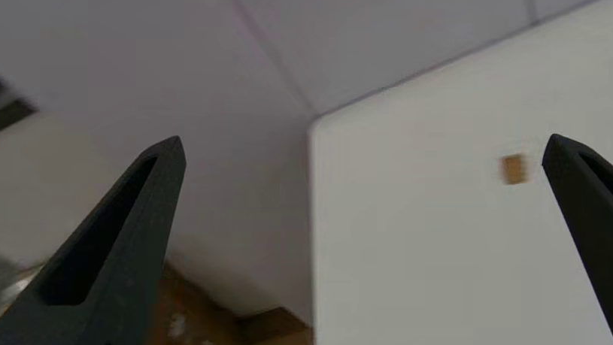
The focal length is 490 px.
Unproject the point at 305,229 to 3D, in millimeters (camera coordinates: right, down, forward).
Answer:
(0, 137, 1168)

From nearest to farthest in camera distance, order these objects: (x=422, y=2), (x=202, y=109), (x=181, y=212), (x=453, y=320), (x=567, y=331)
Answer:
(x=567, y=331), (x=453, y=320), (x=422, y=2), (x=202, y=109), (x=181, y=212)

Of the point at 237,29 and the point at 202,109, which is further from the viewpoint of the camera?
the point at 202,109

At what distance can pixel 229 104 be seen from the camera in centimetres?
88.1

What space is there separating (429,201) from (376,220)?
0.257 ft

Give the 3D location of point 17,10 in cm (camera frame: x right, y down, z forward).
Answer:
(-42.9, -24.2, 74.4)

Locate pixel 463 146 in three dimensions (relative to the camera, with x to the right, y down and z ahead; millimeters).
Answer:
(226, -37, 682)

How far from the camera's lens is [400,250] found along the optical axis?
2.064 ft

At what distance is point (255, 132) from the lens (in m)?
0.932

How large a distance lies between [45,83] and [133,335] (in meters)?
0.875

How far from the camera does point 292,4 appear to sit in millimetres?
740

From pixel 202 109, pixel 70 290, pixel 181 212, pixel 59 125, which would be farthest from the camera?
pixel 181 212

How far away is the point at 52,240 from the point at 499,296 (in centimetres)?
112.2

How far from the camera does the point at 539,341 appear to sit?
477 millimetres

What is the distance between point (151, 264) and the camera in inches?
3.93

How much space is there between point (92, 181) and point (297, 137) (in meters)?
0.485

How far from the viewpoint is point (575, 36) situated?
703mm

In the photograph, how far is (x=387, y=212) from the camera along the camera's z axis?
26.73 inches

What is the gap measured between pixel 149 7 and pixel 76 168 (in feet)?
1.575

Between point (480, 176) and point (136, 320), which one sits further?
point (480, 176)

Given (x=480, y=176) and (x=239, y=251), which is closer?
(x=480, y=176)

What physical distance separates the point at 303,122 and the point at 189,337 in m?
0.754

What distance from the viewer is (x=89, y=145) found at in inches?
37.87
